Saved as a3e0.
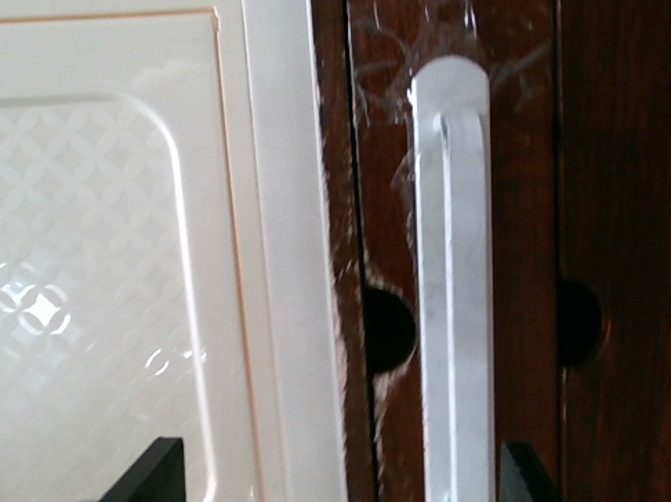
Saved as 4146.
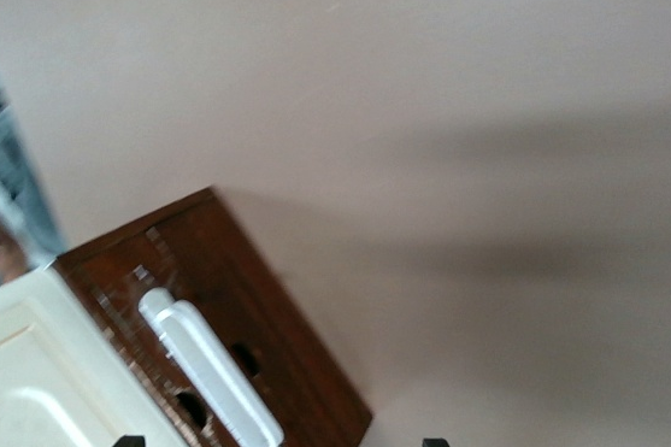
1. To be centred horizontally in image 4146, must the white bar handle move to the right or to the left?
right
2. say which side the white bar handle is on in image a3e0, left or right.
right
